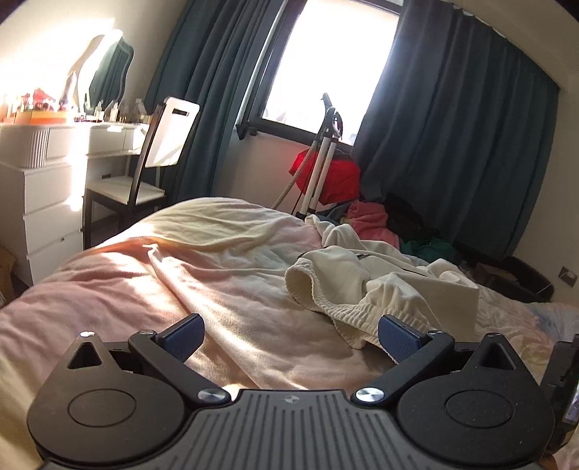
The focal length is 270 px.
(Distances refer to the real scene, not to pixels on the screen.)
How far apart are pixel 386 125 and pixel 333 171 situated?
22.52 inches

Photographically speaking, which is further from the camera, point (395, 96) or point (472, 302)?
point (395, 96)

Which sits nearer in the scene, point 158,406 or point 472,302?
point 158,406

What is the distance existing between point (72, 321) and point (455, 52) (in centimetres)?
228.9

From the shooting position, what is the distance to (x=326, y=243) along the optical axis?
0.606 metres

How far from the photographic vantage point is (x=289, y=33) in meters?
1.481

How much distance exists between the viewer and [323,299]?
0.389m

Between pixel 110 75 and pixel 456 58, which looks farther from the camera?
pixel 456 58

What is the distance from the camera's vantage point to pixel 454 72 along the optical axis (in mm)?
1306

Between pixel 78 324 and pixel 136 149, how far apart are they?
1.329 metres

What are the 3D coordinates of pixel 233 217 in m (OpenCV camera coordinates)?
(-0.129, -0.078, 0.582)

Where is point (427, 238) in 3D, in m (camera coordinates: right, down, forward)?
(0.762, -0.084, 1.388)

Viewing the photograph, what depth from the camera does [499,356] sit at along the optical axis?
0.224 ft

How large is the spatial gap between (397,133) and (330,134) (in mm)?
681

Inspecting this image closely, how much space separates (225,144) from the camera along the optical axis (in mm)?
1666

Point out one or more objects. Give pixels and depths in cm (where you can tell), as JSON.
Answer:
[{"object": "white dresser", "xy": [40, 203]}, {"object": "ribbed elastic waistband", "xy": [358, 314], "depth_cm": 34.0}, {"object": "white chair", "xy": [159, 152], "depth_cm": 114.1}, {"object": "bed", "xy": [181, 275], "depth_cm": 35.9}, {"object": "white-legged stand", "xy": [318, 170]}]

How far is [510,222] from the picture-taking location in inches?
64.43

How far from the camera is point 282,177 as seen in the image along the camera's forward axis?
1776 mm
